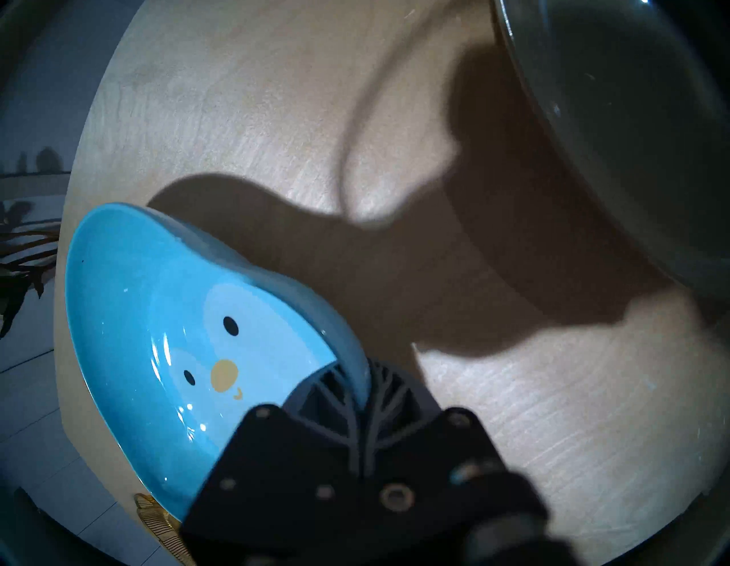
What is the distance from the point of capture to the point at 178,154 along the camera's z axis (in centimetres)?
14.8

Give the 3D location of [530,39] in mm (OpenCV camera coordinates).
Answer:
(57, -83, 74)

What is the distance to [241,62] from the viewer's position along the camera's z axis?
12.4 centimetres

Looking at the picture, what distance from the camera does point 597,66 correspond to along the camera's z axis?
0.251 feet

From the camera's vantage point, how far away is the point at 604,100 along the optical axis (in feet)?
0.261

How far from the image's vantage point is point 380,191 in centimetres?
12.1

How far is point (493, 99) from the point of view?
0.099 meters

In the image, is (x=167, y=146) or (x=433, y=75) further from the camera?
(x=167, y=146)

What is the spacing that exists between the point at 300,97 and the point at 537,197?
113 mm

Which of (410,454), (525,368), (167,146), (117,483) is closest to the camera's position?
(410,454)

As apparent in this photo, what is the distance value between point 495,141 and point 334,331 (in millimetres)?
97

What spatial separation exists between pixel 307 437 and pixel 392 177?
0.103 metres

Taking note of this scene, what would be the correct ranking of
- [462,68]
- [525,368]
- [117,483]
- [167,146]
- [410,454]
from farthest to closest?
[117,483] > [167,146] > [525,368] > [462,68] > [410,454]

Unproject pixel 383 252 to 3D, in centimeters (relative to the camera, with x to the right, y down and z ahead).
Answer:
(1.0, -1.4, 12.7)

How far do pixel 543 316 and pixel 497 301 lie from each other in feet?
0.069

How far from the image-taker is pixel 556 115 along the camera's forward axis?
3.04 inches

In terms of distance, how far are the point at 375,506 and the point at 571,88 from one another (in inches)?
5.52

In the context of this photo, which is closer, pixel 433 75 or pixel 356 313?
pixel 433 75

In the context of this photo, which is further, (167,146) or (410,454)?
(167,146)

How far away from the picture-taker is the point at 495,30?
0.091 metres

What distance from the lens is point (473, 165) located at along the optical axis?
0.353 feet

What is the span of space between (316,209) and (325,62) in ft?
0.220

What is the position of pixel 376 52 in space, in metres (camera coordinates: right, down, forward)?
(0.006, -0.099, 0.107)
